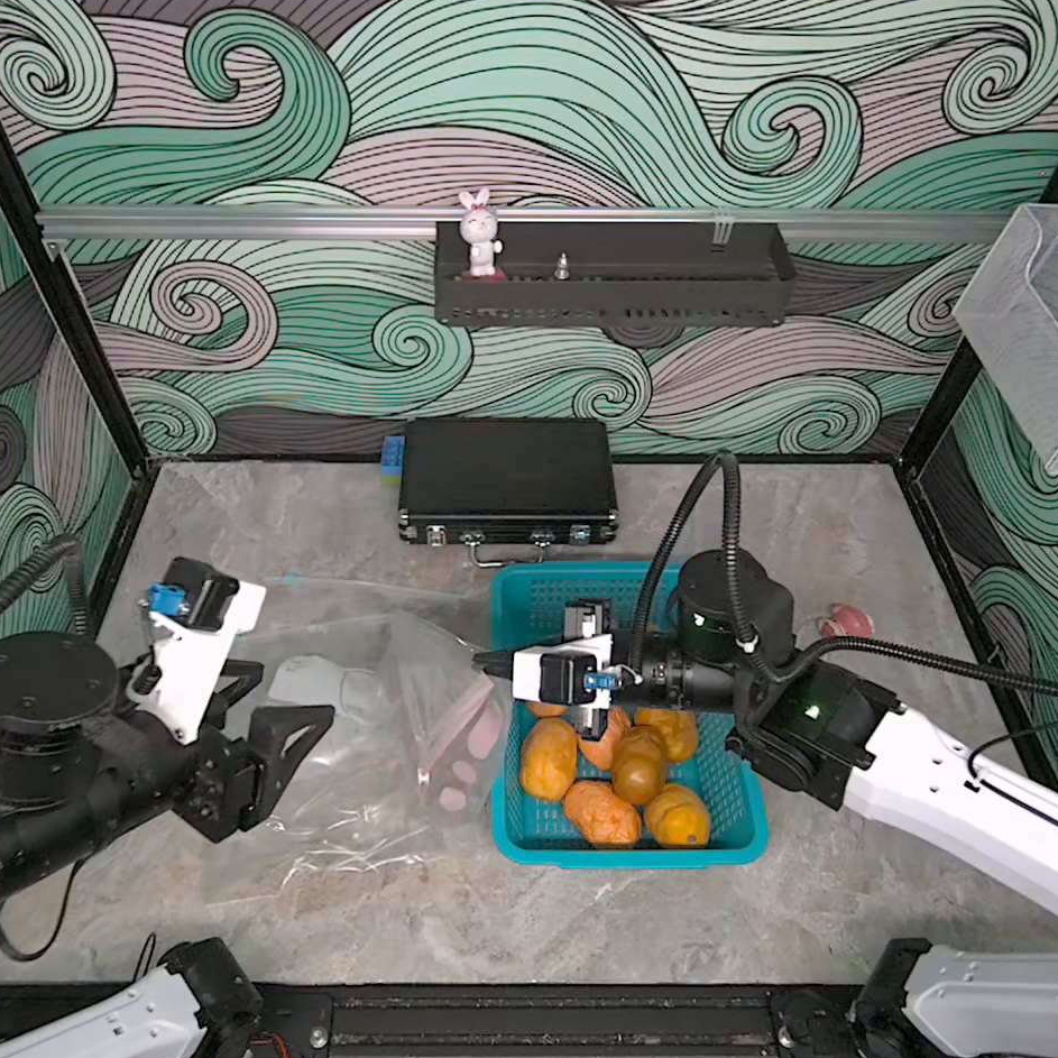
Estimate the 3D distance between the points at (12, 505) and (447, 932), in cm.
69.4
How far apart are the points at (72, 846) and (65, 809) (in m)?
0.019
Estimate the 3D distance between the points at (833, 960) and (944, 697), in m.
0.355
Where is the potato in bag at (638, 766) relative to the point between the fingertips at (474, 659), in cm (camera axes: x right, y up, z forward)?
16.5, -14.4, 20.6
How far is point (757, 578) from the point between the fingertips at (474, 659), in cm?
22.4
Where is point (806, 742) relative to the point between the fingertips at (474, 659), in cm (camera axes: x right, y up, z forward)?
20.9, -3.2, -12.1
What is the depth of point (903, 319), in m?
1.098
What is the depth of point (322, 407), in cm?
122.7
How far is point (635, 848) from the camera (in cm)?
82.6
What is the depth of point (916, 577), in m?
1.100
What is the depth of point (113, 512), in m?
1.219
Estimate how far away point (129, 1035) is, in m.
0.584
